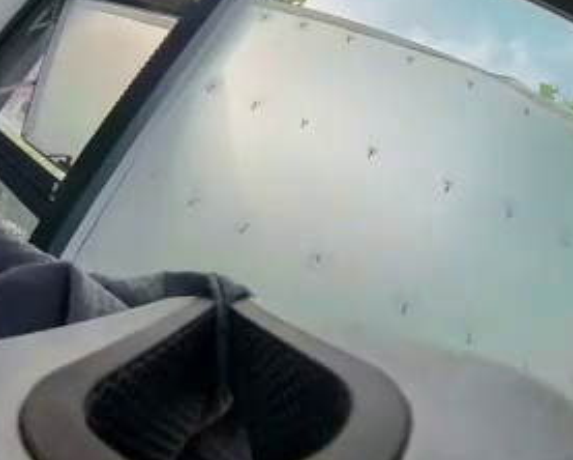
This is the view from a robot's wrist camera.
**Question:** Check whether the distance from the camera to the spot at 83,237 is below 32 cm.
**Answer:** no

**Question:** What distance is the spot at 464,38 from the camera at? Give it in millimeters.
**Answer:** roughly 826 mm

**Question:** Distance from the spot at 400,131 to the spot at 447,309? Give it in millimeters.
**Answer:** roughly 444 mm

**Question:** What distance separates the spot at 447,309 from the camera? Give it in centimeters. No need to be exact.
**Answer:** roughly 72 cm

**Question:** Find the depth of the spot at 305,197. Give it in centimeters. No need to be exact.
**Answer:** roughly 77 cm

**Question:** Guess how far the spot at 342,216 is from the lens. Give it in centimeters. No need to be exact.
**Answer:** roughly 76 cm

